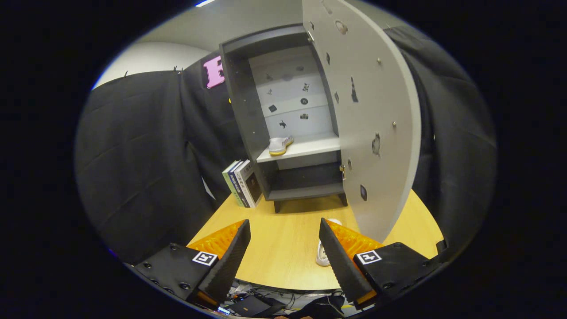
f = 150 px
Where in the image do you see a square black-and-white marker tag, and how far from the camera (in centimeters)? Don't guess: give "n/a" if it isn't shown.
(204, 258), 6cm

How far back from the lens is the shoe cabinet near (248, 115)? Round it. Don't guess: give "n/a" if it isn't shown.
Its depth is about 55cm.

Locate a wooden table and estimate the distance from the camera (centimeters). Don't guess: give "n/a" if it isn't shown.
(283, 248), 47cm

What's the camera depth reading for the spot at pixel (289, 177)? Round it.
Around 75cm.

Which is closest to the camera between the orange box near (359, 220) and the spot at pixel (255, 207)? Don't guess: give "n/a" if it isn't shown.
n/a

